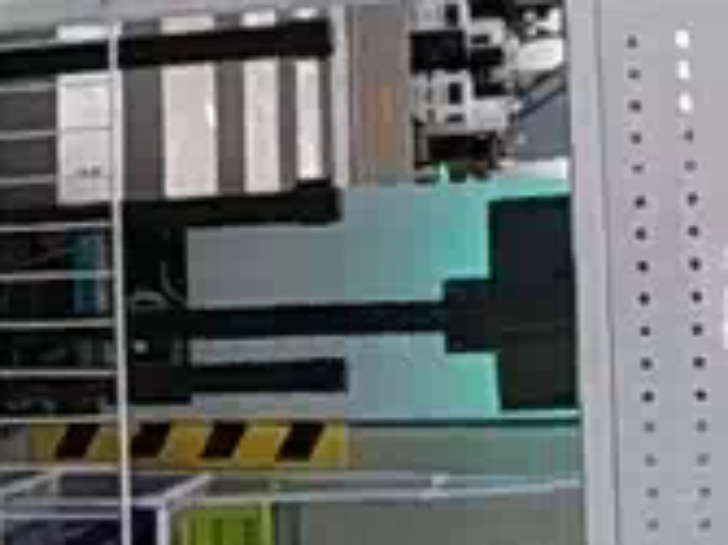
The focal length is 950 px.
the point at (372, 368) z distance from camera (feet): 7.1
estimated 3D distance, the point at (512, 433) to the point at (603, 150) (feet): 5.5
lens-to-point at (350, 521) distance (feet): 7.0
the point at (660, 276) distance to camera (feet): 1.6
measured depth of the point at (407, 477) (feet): 6.6
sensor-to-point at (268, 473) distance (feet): 6.8
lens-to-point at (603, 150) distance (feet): 1.6
